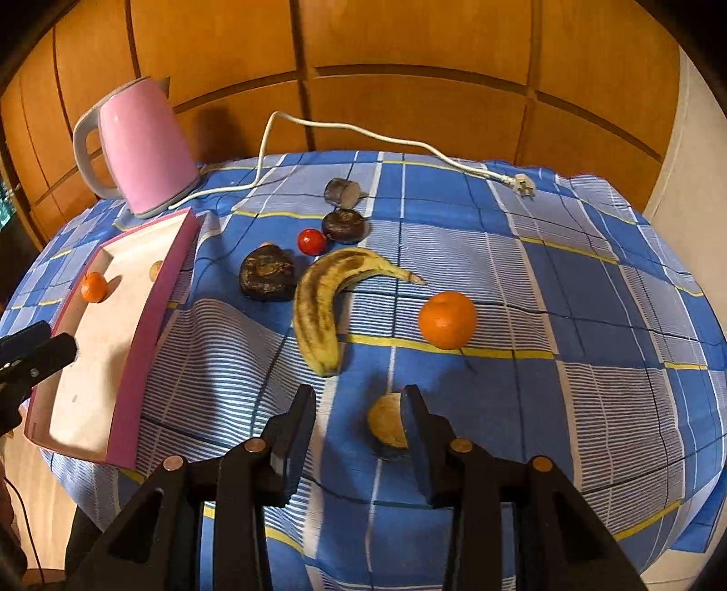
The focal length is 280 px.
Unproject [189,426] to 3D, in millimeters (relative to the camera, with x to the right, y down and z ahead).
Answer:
(-116, 75, 156)

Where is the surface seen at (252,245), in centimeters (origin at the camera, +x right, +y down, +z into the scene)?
(-11.1, -7.6, 27.4)

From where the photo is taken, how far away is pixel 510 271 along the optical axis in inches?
9.68

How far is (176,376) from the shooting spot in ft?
0.593

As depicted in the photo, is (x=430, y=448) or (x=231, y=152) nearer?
(x=430, y=448)

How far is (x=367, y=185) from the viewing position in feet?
1.128

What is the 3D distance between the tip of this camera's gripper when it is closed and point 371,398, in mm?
47

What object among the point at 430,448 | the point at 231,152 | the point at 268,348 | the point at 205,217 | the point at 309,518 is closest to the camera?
the point at 430,448

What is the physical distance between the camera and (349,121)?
0.401 meters

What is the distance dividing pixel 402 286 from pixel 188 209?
0.898 ft

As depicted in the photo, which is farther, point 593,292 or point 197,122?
point 197,122

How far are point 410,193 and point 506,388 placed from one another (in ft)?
0.861

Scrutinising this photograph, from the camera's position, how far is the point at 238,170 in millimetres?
407

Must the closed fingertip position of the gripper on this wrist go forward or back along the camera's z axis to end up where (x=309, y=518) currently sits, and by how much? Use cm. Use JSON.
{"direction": "back", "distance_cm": 2.5}

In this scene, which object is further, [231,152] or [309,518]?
[231,152]

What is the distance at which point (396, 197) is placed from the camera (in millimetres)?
322

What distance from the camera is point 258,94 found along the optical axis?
36.3 cm

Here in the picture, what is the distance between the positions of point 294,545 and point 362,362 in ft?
0.416

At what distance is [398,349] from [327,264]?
0.284ft

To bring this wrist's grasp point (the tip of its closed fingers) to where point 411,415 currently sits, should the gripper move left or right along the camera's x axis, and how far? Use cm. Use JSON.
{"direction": "right", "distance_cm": 1.8}

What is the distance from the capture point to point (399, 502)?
13.0 centimetres

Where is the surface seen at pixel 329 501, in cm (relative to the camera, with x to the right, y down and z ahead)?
(-1.6, 10.3, 13.2)

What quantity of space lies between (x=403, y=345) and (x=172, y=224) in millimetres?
321

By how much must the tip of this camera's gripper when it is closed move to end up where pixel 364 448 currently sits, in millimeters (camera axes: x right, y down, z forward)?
(3, 40, 23)

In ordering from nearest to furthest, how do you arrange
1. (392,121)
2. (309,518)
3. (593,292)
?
(309,518), (593,292), (392,121)

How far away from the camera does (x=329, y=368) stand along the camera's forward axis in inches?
6.85

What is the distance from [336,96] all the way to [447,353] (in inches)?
17.75
